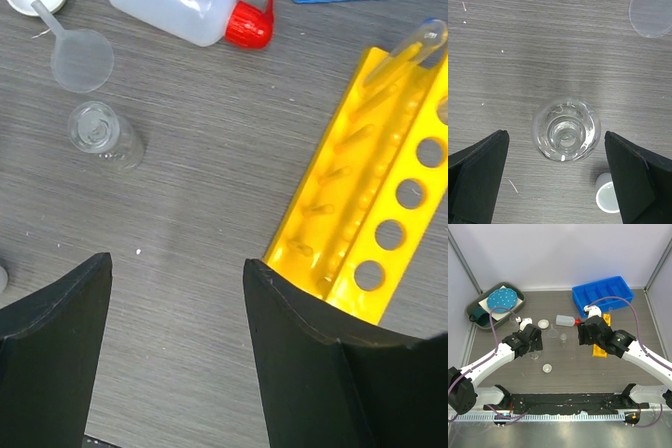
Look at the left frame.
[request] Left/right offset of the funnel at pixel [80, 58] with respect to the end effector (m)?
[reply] 0.100 m left
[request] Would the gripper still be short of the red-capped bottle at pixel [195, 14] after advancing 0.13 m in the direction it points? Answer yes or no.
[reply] Yes
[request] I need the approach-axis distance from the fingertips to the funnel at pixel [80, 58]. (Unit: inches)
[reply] 10.9 in
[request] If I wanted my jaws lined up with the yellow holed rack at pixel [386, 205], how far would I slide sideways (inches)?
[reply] 5.6 in right
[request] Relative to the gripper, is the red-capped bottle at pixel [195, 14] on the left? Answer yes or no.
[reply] No
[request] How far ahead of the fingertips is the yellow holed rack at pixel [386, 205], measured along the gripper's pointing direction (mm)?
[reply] 89 mm
